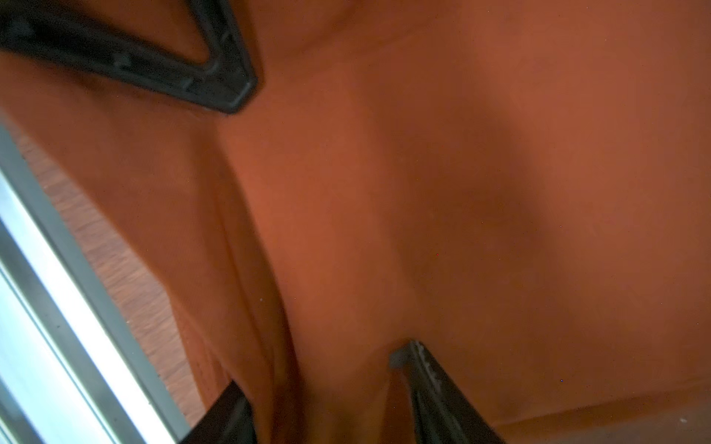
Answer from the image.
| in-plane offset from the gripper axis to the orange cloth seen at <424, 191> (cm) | 2.7 to the right and 5.6 up |
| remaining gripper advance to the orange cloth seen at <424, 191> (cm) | 2.2 |
